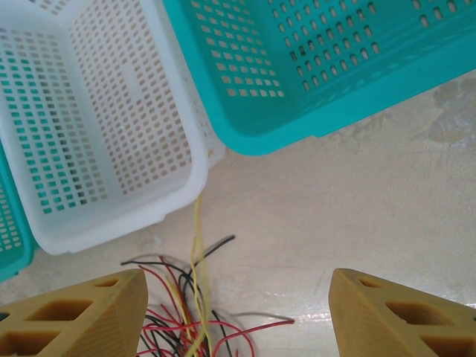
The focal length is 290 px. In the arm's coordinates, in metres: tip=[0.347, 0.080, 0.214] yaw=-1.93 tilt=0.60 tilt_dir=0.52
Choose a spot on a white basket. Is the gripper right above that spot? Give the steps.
White basket: pixel (109, 141)
Going straight down, the gripper lands at: (342, 194)
Error right in the image ≈ -0.304 m
Error up in the image ≈ 0.053 m
Image right, in the arm's axes = (cos(yaw), sin(yaw)) = (cos(-1.93), sin(-1.93)) = (-0.352, -0.936)
Image up, in the arm's axes = (-sin(yaw), cos(yaw)) = (0.936, -0.352)
Move = error right · image right + error up · image up = -0.304 · (-0.352, -0.936) + 0.053 · (0.936, -0.352) = (0.157, 0.266) m
Target = tip + move = (0.347, 0.080) + (0.157, 0.266) = (0.504, 0.346) m
Length of the move = √(0.157² + 0.266²) = 0.309 m
Lined up (within 0.02 m)? 0.309 ≥ 0.02, so no
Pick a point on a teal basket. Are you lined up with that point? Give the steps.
Teal basket: pixel (286, 71)
Going straight down, the gripper lands at: (342, 194)
Error right in the image ≈ -0.052 m
Error up in the image ≈ 0.116 m
Image right, in the arm's axes = (cos(yaw), sin(yaw)) = (cos(-1.93), sin(-1.93)) = (-0.352, -0.936)
Image up, in the arm's axes = (-sin(yaw), cos(yaw)) = (0.936, -0.352)
Move = error right · image right + error up · image up = -0.052 · (-0.352, -0.936) + 0.116 · (0.936, -0.352) = (0.127, 0.008) m
Target = tip + move = (0.347, 0.080) + (0.127, 0.008) = (0.474, 0.088) m
Length of the move = √(0.127² + 0.008²) = 0.127 m
Lined up (within 0.02 m)? 0.127 ≥ 0.02, so no
